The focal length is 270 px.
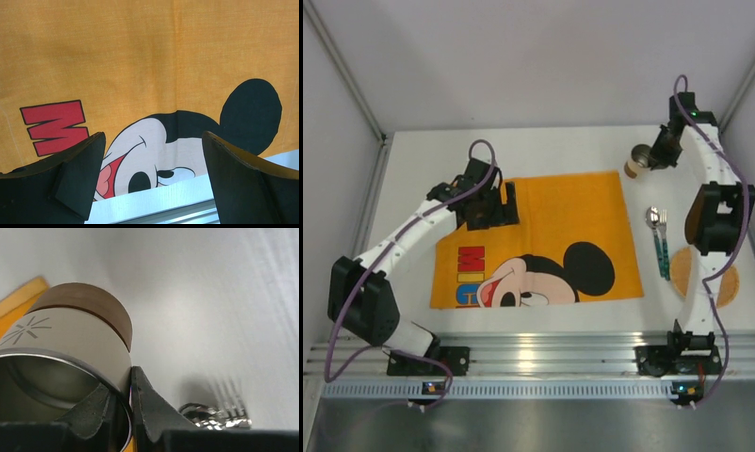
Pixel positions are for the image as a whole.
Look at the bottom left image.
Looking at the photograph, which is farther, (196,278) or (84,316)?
(196,278)

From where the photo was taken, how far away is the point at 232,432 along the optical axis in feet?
0.113

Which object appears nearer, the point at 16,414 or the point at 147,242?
the point at 16,414

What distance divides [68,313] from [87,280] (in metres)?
0.115

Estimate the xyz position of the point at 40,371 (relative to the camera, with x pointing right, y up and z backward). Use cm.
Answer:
(-6.0, -1.7, -14.6)

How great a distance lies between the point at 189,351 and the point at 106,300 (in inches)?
4.78

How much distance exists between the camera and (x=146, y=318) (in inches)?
9.14

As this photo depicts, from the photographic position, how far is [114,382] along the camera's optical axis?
106mm

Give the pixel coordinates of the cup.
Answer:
(53,362)

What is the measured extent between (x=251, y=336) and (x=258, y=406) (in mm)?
74

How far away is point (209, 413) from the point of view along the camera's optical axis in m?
0.250

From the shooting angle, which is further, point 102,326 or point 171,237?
point 171,237

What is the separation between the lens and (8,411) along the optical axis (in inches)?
5.28

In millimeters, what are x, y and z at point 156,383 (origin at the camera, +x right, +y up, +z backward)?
(6, -42, -263)

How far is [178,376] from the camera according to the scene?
255 mm

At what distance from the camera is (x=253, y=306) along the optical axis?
212 mm

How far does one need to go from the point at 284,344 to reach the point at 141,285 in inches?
4.90

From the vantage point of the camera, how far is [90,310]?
0.410 feet
